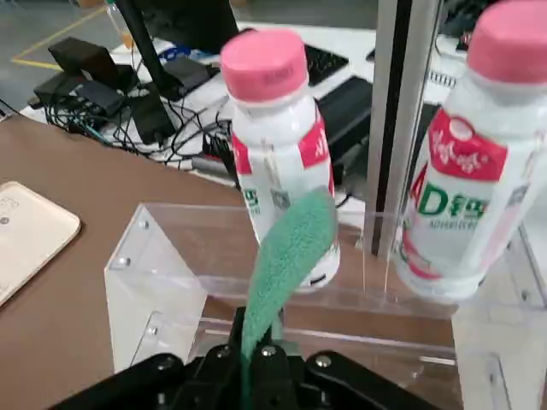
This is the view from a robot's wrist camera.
Query: Which of the spot at pixel (x=532, y=346) or the spot at pixel (x=229, y=342) is the shorter distance from the camera? Reply in plain English.
Result: the spot at pixel (x=229, y=342)
Query: Depth to the spot at pixel (x=244, y=125), please. Round it. Reply in plain English.
Result: It's 17 centimetres away.
Query: Depth reading at the spot at pixel (x=431, y=275)? Round it. Reply in plain English.
Result: Estimated at 23 centimetres.
Query: How far is the spot at pixel (x=441, y=49) from the spot at pixel (x=34, y=161)? Round it. Reply in plain English.
Result: Around 105 centimetres.
Query: Which is at less depth: the spot at pixel (x=527, y=60) or the spot at pixel (x=441, y=49)? Reply in plain English.
Result: The nearer one is the spot at pixel (x=527, y=60).
Query: How far does the camera sit from the spot at pixel (x=34, y=161)? Round it. Reply in plain English.
Result: It's about 80 centimetres away.
